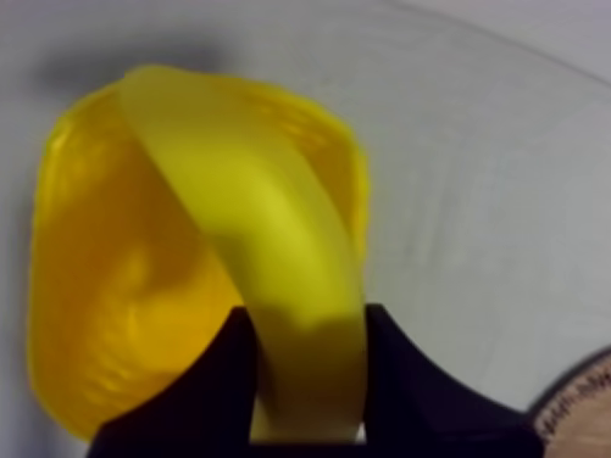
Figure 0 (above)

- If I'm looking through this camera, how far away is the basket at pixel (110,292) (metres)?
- Depth: 0.322 metres.
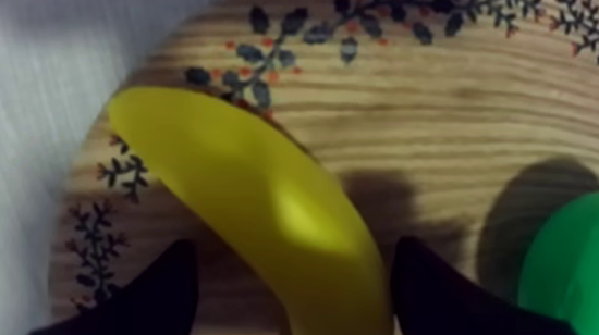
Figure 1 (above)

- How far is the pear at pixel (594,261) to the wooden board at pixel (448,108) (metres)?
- It's about 0.071 metres.
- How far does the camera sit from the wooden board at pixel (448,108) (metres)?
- Its depth is about 0.136 metres.
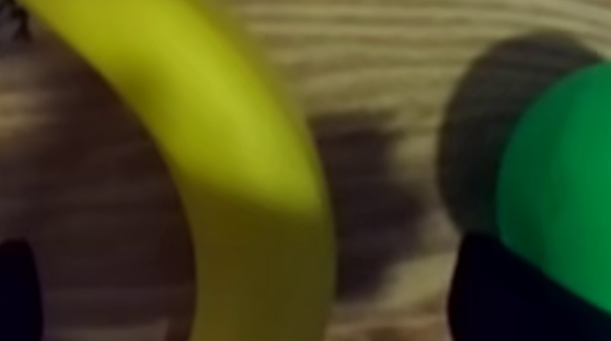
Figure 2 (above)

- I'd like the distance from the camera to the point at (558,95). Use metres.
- 0.155 metres from the camera.
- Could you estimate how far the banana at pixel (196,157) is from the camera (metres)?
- 0.140 metres, roughly.
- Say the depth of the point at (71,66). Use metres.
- Estimated at 0.163 metres.
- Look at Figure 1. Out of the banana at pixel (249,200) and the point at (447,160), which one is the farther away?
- It would be the point at (447,160).
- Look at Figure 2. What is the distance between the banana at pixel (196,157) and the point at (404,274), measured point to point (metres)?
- Around 0.090 metres.
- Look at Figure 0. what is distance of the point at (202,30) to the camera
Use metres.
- The camera is 0.363 metres from the point at (202,30).
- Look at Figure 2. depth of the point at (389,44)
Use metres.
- It's roughly 0.180 metres from the lens.
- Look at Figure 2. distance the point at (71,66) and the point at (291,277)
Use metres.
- Straight line: 0.077 metres.
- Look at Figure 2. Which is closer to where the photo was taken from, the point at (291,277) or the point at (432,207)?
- The point at (291,277) is nearer the lens.
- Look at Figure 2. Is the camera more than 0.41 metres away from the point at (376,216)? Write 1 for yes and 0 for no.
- 0
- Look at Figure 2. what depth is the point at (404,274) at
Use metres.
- It's roughly 0.203 metres from the lens.
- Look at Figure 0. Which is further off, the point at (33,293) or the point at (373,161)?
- That would be the point at (373,161).
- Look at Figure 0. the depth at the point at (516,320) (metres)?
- Its depth is about 0.368 metres.
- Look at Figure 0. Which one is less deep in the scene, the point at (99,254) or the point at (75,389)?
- The point at (75,389) sits closer.
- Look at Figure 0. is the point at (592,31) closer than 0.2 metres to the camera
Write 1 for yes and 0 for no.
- 0
